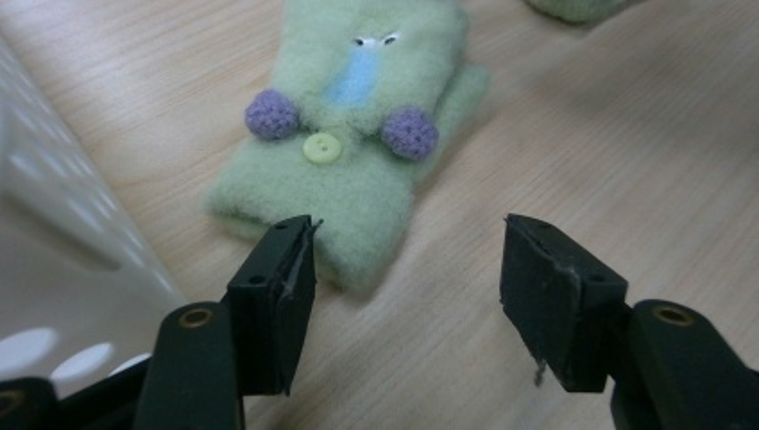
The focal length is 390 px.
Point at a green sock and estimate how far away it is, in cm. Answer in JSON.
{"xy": [358, 135], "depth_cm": 12.0}
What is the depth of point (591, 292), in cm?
6.6
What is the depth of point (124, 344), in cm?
9.6
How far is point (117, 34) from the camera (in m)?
0.165
